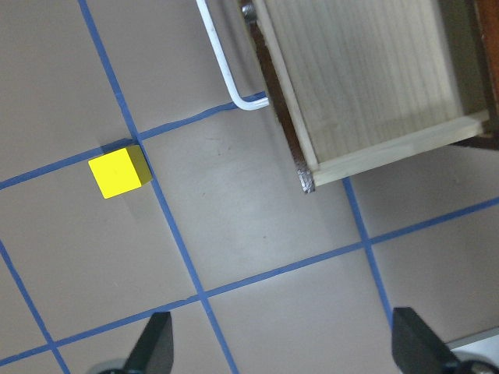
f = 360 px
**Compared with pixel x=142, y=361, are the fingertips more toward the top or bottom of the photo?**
top

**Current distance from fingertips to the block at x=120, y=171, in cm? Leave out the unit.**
32.4

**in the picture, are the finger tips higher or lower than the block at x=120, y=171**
lower

